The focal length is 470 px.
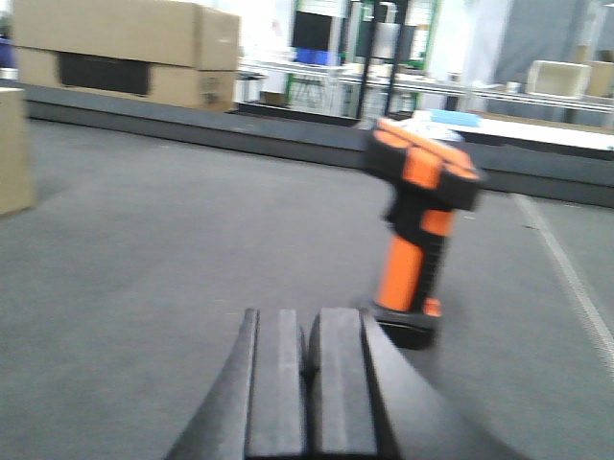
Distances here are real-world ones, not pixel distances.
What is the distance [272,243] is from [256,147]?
0.499 metres

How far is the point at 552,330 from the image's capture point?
1.499 ft

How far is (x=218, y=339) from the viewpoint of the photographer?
40.1 cm

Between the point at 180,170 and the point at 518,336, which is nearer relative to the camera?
the point at 518,336

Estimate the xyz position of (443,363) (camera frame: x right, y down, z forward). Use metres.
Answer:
(0.114, 0.123, 0.394)

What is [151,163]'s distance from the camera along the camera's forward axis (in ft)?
3.007

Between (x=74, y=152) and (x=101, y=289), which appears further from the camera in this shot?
(x=74, y=152)

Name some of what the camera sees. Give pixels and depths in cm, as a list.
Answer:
- scanner gun (419, 225): 36.9 cm

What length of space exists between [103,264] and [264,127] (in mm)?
590

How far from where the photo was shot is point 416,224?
1.212 feet

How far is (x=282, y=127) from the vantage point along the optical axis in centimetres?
104.2

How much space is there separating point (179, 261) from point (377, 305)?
241 mm

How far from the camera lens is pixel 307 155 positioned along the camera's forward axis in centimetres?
103.9

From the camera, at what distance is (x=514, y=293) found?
524 mm

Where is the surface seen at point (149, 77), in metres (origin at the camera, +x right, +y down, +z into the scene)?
(-0.365, -0.323, 1.116)

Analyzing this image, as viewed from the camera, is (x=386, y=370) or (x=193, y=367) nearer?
(x=386, y=370)

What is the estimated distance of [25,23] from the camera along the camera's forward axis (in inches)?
45.59

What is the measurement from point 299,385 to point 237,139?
3.303ft
